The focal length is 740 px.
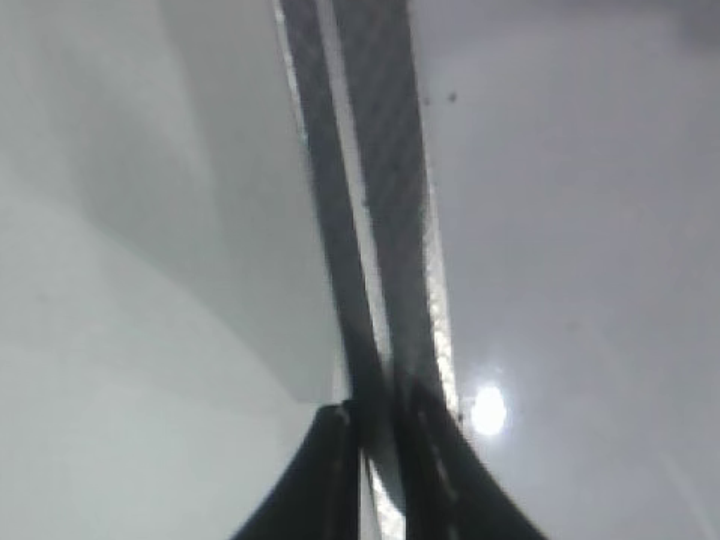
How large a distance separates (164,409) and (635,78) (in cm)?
10.4

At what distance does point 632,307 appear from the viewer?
13.9 cm

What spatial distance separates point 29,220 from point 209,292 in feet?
0.105

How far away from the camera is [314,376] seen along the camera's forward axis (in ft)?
0.478

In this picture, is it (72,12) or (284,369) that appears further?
(284,369)

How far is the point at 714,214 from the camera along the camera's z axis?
0.429ft

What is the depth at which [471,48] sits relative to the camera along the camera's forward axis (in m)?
0.113

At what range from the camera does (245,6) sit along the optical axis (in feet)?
0.352

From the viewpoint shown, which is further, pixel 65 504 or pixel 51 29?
pixel 65 504

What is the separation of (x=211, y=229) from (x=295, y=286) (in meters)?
0.019

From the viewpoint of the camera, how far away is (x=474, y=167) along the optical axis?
122mm

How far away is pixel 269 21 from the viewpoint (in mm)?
107

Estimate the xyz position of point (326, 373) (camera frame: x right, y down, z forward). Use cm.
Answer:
(-0.6, 2.0, 14.5)

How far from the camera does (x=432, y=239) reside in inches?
4.73

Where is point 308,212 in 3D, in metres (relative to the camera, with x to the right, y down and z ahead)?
(-0.009, -0.010, 0.124)

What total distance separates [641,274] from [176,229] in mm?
84

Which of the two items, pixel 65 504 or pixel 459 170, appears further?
pixel 65 504

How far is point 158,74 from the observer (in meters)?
0.116

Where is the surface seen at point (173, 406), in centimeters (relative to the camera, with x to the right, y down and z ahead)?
(-3.7, 2.7, 14.6)

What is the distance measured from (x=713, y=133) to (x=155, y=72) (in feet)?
0.300

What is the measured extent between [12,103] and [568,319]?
0.102 metres
